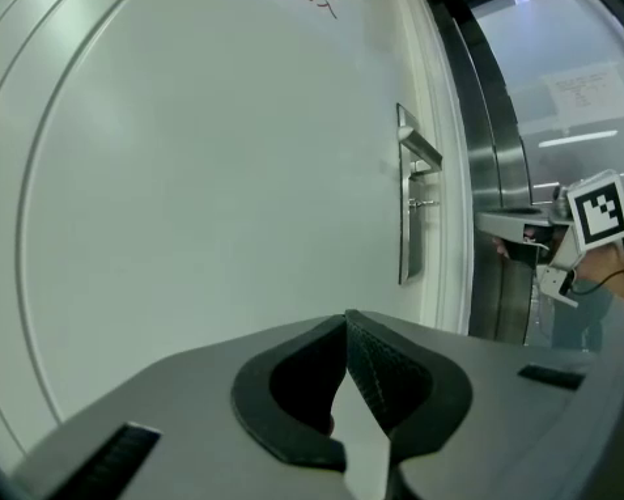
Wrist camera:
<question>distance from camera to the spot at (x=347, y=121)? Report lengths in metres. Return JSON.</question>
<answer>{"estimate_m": 0.228}</answer>
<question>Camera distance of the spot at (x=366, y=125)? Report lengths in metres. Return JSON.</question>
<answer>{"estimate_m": 0.248}</answer>
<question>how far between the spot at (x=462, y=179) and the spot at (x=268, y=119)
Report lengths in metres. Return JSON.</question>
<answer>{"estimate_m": 0.431}</answer>
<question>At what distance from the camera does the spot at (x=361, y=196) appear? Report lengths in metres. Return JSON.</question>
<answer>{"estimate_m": 0.250}</answer>
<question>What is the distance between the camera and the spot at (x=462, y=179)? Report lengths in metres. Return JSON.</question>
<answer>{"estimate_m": 0.352}</answer>
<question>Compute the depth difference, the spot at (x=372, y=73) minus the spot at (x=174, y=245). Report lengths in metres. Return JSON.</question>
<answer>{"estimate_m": 0.107}</answer>
